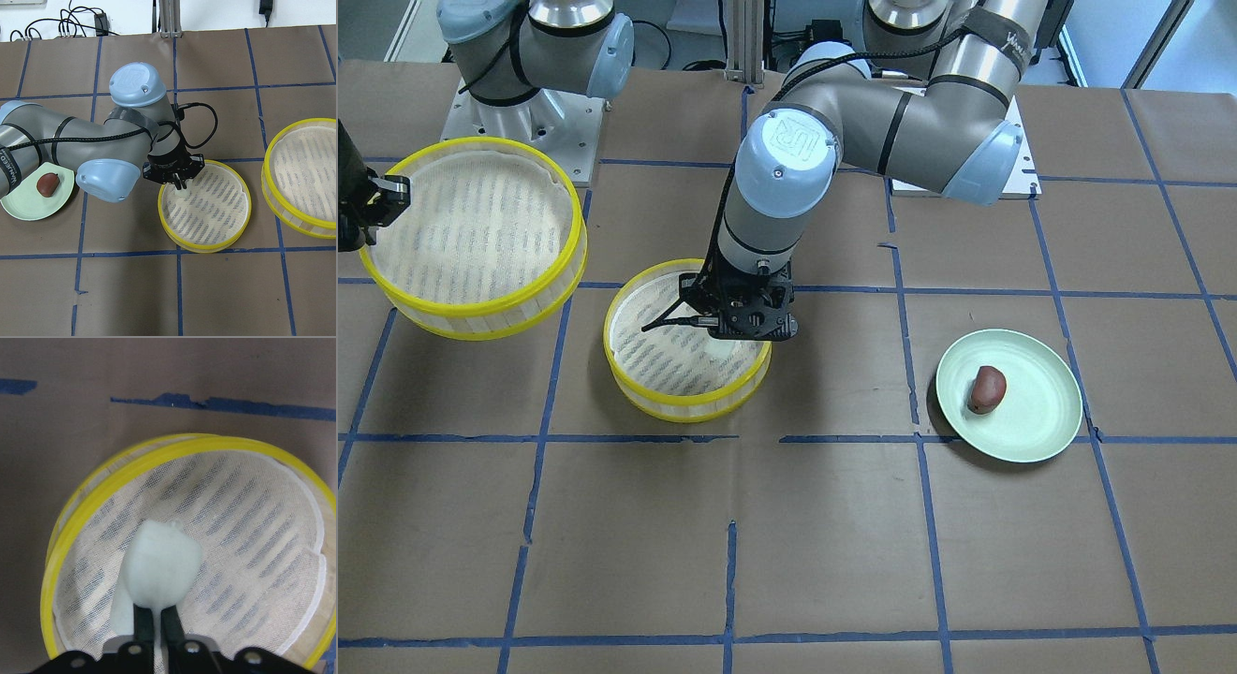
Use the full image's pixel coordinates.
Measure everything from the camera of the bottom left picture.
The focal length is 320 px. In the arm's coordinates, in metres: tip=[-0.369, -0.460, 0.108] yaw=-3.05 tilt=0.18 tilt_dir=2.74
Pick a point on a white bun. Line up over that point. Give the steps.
White bun: pixel (161, 562)
Going straight down, the gripper lands at: (123, 552)
Gap right in the picture ≈ 0.003 m
Gap up in the picture ≈ 0.033 m, after correcting for the viewing angle (in raw pixels, the point is below the landing spot)
Picture right, in the arm's axes = (cos(yaw), sin(yaw)) = (cos(-3.05), sin(-3.05)) = (-0.996, -0.091)
Picture up, in the arm's axes = (-sin(yaw), cos(yaw)) = (0.091, -0.996)
Move = gap right * picture right + gap up * picture up = 0.003 * (-0.996, -0.091) + 0.033 * (0.091, -0.996) = (0.000, -0.033) m
Target = tip + move = (-0.369, -0.460) + (0.000, -0.033) = (-0.369, -0.493) m
Length of the move = sqrt(0.000^2 + (-0.033)^2) = 0.033 m
Already lined up (within 0.02 m)? 0.033 >= 0.02, so no
